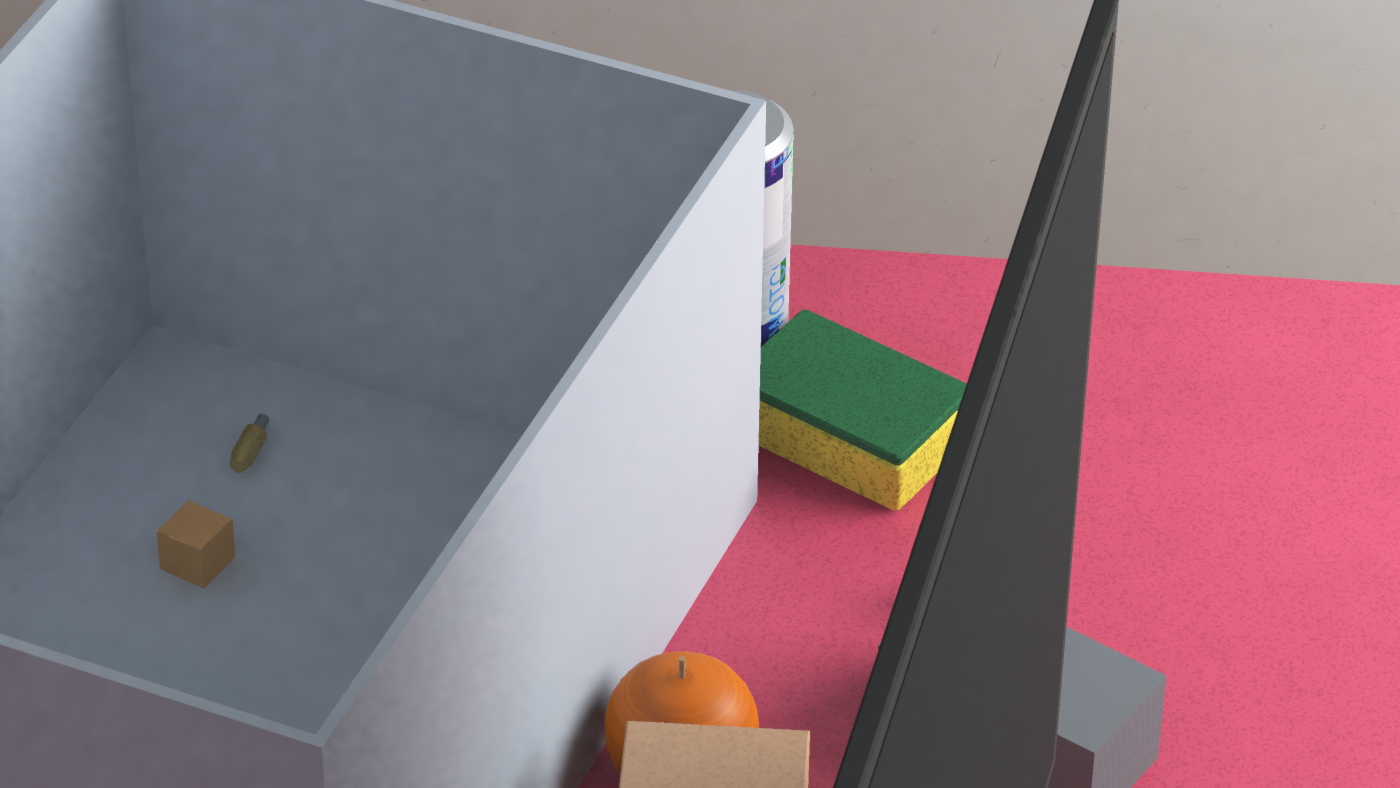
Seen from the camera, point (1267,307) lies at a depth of 2.14 m.
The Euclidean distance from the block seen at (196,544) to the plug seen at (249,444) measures 0.08 m.
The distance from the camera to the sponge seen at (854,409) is 2.04 m.
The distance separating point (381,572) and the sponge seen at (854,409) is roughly 0.22 m.
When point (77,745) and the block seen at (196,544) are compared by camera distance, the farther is the block seen at (196,544).
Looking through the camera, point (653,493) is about 1.90 m away.
